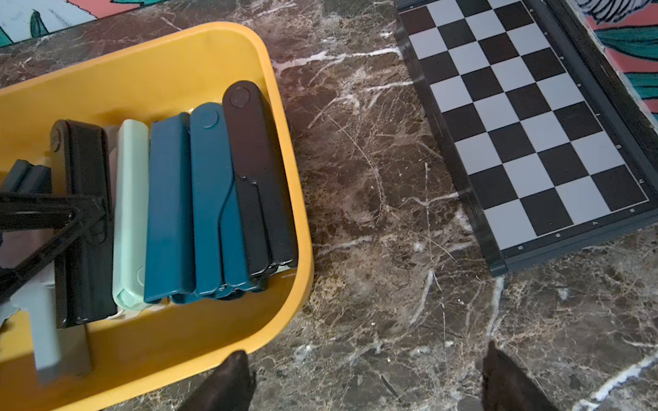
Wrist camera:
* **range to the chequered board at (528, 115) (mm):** 228
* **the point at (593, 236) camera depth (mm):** 193
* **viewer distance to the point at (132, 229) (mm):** 243
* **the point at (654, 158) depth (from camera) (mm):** 274
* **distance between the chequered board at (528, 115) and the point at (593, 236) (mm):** 96
